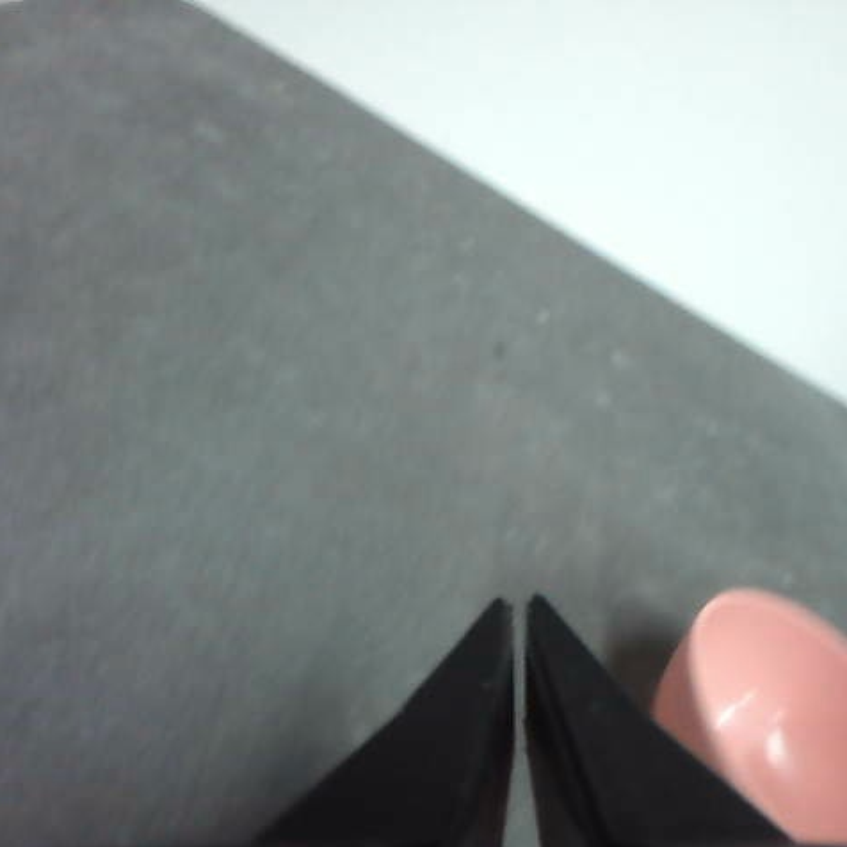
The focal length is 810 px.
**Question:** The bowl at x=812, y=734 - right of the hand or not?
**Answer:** Yes

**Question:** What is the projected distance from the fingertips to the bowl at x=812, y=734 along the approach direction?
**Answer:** 15.8 cm

